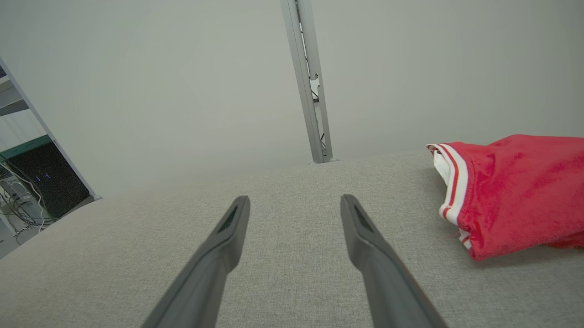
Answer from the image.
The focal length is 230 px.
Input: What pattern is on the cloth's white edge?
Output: Stripe
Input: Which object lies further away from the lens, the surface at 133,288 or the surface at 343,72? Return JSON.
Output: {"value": "surface at 343,72"}
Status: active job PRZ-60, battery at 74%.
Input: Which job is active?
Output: The active job is PRZ-60.
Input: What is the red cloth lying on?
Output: A grey surface
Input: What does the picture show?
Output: A gripper's two dark fingers point over a grey surface, with a red and white cloth item on the right and a pale wall or panel behind.
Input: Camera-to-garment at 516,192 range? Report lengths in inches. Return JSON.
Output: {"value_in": 7.7}
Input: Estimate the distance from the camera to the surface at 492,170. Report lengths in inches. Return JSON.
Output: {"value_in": 9.1}
